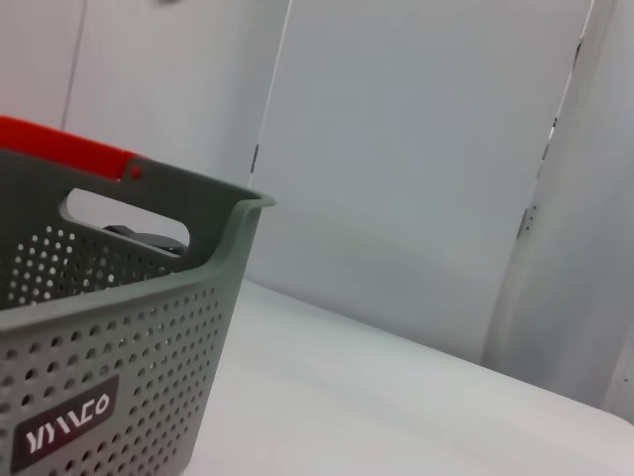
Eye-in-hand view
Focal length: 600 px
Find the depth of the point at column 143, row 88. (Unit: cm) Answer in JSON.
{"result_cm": 63.0}
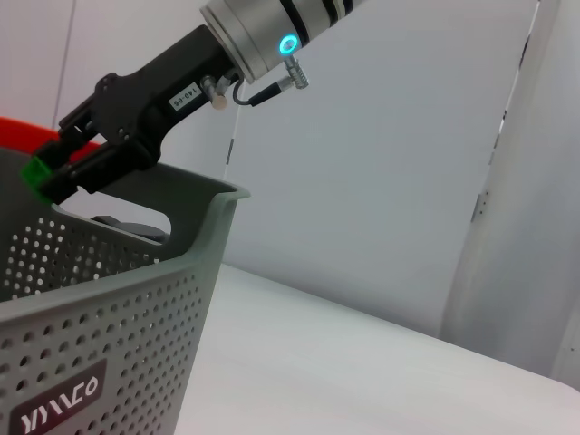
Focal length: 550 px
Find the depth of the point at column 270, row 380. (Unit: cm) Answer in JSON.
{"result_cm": 53.7}
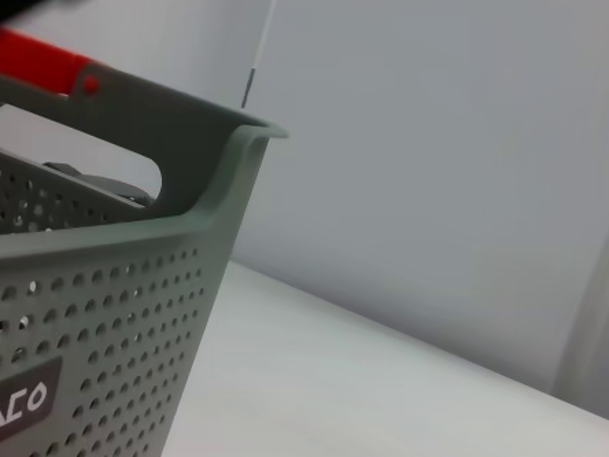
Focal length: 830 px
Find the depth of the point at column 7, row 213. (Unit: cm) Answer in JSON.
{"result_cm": 44.6}
